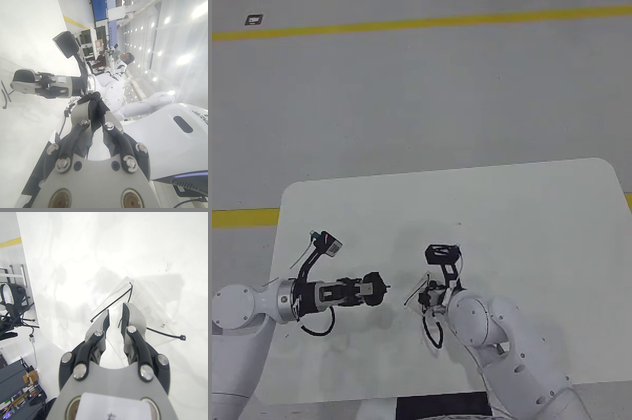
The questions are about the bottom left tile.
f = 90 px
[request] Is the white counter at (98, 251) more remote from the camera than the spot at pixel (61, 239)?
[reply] No.
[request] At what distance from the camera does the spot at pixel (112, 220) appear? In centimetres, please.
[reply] 13.0 cm.
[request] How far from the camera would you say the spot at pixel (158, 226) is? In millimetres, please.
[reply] 98 mm.
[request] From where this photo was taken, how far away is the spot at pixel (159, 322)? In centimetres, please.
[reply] 13.1 cm.
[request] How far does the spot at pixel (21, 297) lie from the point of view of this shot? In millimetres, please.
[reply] 2169 mm.
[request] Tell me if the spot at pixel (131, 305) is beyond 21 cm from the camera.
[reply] No.
